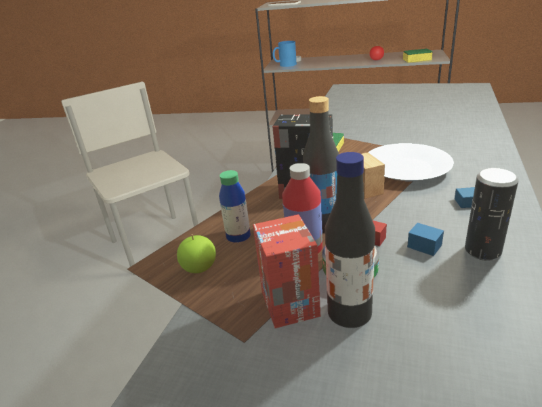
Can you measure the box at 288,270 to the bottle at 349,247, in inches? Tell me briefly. About 3.3 inches.
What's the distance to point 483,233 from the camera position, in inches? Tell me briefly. The camera is 24.3 inches from point 483,233.
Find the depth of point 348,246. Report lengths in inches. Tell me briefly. It's 19.1 inches away.
